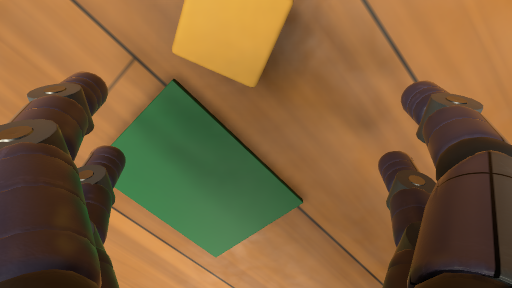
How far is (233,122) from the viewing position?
0.215 metres

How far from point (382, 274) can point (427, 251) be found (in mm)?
301

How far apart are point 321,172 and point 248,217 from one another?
8.3 centimetres

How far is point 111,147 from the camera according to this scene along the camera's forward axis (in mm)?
158

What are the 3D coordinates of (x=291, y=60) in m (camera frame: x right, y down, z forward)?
(0.025, -0.060, 0.190)

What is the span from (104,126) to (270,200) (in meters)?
0.157

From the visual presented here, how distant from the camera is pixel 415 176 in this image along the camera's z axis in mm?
139

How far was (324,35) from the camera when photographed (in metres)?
0.181

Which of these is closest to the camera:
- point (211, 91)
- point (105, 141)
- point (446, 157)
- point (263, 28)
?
point (446, 157)

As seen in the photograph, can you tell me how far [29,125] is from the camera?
8.2cm

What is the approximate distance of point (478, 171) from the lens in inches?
2.64

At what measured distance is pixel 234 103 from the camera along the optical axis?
0.207 meters

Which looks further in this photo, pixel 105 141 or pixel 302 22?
pixel 105 141

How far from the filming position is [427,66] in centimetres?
18.9

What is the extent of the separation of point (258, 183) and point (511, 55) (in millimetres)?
206

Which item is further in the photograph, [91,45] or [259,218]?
[259,218]

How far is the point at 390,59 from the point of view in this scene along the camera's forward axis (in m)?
0.187

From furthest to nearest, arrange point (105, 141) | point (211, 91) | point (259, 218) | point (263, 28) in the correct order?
1. point (259, 218)
2. point (105, 141)
3. point (211, 91)
4. point (263, 28)

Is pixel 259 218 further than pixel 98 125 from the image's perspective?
Yes

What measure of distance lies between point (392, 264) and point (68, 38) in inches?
9.32

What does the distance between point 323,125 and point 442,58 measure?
93 millimetres

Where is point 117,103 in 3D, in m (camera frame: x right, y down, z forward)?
(-0.110, -0.032, 0.211)

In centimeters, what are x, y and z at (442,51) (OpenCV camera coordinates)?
(12.9, -6.4, 18.4)
